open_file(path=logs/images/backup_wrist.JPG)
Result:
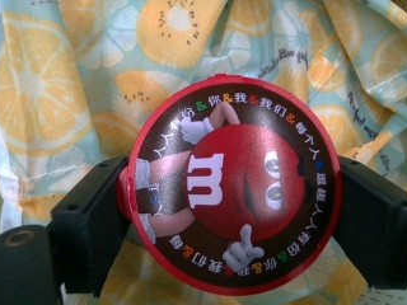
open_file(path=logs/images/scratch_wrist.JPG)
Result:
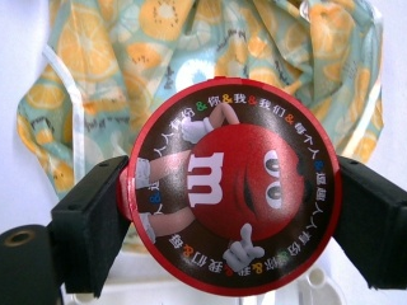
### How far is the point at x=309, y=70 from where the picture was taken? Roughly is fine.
10 in

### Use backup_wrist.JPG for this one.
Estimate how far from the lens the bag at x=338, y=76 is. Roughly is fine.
6 in

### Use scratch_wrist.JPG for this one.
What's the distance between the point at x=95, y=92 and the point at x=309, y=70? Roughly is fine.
7 in

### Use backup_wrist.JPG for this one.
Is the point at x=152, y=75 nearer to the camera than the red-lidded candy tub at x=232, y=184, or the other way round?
the red-lidded candy tub at x=232, y=184

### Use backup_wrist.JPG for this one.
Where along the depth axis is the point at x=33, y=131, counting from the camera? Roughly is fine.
4 in

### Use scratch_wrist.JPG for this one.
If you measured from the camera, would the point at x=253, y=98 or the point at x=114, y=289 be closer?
the point at x=253, y=98

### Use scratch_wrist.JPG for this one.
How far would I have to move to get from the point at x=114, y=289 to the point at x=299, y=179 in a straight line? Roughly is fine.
7 in

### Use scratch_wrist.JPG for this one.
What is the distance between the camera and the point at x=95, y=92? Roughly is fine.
7 in

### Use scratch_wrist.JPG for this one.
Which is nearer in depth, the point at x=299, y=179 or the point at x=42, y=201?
the point at x=299, y=179

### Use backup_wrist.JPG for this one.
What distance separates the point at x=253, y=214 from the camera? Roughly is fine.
3 in

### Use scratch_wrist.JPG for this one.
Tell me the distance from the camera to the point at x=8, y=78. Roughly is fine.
9 in

